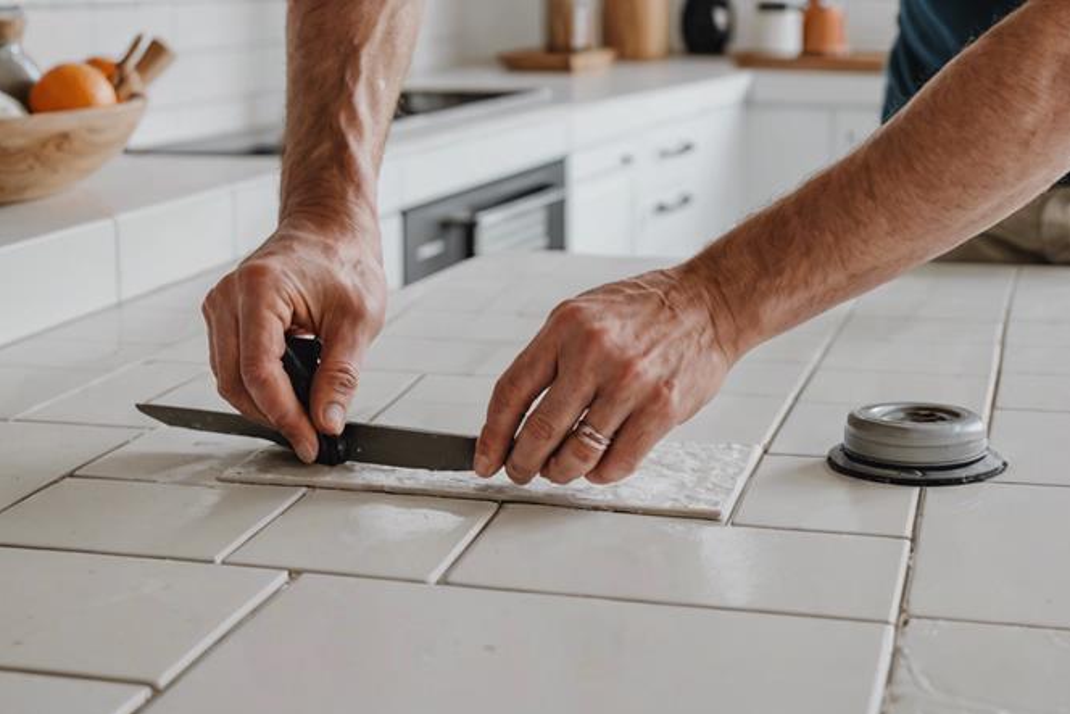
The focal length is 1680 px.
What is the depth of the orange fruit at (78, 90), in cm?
202.0
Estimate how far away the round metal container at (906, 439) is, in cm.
115.4
